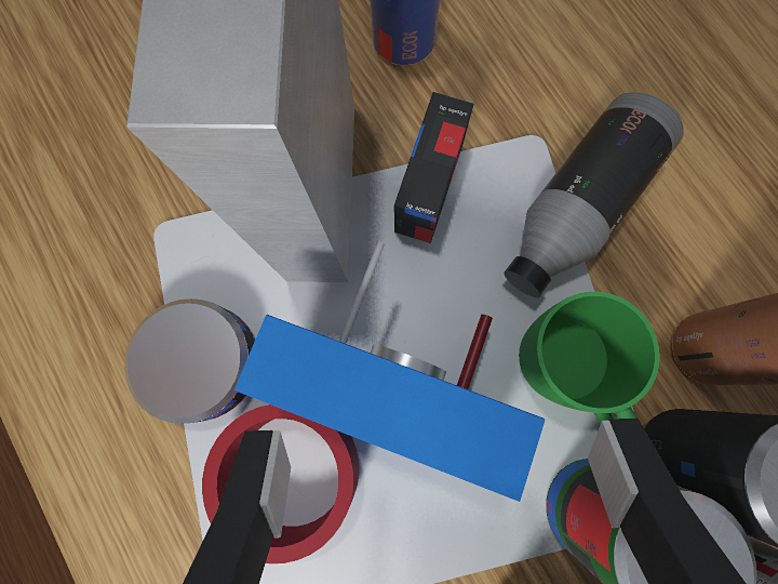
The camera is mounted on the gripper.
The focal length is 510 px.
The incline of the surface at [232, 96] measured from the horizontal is 0 degrees.
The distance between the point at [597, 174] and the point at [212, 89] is 10.5 in.
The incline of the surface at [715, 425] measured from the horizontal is 90 degrees.
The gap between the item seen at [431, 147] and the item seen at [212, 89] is 1.4 in.
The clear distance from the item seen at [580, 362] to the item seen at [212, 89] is 5.2 in.
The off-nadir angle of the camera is 11 degrees.
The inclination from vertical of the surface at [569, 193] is 63 degrees.
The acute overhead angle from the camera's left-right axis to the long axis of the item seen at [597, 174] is 52 degrees.
